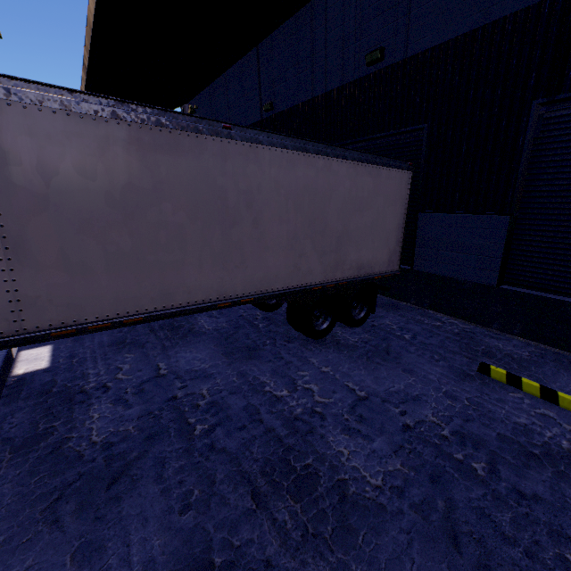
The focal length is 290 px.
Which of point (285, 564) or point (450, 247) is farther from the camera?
point (450, 247)

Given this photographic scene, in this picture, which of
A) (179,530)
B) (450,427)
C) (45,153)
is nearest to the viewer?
(179,530)

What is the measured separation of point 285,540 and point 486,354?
5455 millimetres

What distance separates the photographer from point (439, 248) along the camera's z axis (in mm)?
7031

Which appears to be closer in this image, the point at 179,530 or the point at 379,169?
the point at 179,530

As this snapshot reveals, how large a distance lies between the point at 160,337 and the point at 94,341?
1.39 metres

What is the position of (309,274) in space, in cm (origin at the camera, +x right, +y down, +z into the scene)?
(48, -23, 582)

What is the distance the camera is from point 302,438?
3795 millimetres

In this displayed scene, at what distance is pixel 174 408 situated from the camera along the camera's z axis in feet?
14.2

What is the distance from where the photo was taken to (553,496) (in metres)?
3.08

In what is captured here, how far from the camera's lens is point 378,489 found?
313 centimetres

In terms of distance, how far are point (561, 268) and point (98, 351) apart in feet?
30.6

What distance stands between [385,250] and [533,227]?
9.29 feet

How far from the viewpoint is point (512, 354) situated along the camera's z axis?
6.00 m

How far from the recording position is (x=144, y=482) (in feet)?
10.4

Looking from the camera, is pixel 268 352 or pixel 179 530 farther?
pixel 268 352

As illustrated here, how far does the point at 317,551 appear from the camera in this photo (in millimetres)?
2562

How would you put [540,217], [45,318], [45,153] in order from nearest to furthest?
[45,153], [45,318], [540,217]

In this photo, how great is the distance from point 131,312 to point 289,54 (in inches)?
404

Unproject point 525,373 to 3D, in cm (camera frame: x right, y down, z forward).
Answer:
(448, 164, 534)

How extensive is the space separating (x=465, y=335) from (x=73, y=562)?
25.0 ft

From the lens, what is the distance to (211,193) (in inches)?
169

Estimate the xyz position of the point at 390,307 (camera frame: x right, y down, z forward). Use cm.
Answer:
(318, 66, 867)
